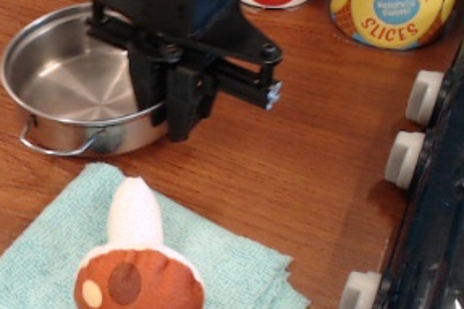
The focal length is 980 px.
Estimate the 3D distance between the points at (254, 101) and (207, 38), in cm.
3.6
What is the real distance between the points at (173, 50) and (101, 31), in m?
0.043
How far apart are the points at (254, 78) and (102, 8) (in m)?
0.085
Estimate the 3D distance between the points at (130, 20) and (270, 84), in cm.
7.9
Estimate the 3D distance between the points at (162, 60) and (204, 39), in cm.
3.7
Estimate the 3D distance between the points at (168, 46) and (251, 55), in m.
0.049
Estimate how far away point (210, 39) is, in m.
0.433
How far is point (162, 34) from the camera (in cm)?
44.1
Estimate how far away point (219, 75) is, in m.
0.448
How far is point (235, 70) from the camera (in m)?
0.446
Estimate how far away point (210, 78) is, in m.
0.453
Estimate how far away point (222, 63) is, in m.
0.449
